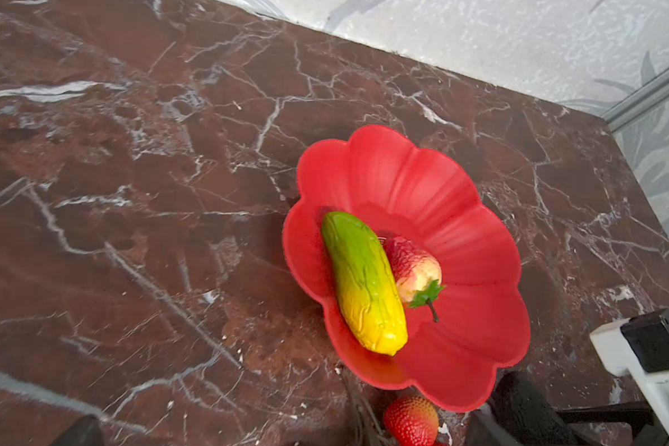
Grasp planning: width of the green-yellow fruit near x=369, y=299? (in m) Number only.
0.05

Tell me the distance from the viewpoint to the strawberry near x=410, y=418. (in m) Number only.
0.29

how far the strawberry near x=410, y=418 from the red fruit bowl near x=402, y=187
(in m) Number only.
0.22

